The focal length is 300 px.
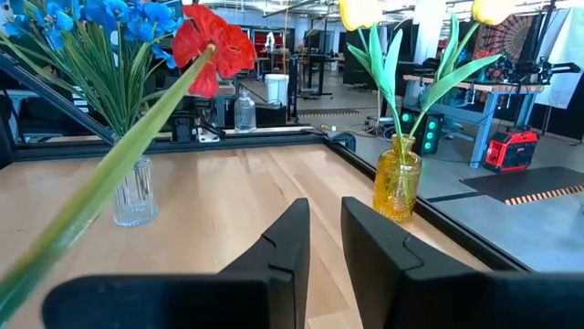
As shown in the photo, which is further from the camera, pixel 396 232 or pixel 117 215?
pixel 117 215

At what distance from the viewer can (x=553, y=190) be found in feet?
8.690

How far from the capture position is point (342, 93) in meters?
5.754

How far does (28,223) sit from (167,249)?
220 millimetres

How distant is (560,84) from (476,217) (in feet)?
10.349

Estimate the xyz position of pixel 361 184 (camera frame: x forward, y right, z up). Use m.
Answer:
(0.577, 0.138, -0.041)

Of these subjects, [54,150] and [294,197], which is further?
[54,150]

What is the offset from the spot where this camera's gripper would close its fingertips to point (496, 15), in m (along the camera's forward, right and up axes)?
(0.170, 0.186, 0.159)

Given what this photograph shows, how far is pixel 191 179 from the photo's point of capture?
22.46 inches

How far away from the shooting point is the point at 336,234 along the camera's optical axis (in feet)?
1.360

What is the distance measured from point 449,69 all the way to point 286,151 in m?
0.449

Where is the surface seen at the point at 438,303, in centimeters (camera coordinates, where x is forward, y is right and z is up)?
(4.8, 2.4, -2.3)

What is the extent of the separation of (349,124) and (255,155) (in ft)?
13.384

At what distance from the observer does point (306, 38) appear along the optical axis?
16.828 feet

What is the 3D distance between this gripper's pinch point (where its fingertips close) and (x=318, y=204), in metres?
0.392

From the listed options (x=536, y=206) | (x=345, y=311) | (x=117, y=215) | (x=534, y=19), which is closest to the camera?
(x=345, y=311)

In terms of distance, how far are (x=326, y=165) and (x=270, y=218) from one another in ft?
0.829

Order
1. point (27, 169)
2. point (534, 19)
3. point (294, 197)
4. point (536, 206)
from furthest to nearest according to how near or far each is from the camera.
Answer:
point (534, 19) > point (536, 206) > point (27, 169) > point (294, 197)

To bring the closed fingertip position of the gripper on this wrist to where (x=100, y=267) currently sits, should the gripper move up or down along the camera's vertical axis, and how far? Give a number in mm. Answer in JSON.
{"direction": "down", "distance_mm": 101}

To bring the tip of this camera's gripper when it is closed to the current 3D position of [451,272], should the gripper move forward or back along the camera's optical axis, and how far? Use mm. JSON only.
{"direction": "back", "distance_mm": 52}

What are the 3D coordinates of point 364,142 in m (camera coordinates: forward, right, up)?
(3.915, 0.972, 0.279)

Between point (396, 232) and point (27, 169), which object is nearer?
point (396, 232)

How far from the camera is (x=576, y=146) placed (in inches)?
154.88

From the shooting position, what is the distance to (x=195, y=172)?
60.5 cm

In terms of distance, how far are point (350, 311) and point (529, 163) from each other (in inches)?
147.63

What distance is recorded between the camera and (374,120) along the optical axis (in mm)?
4643

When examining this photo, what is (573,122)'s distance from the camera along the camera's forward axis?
13.258 ft
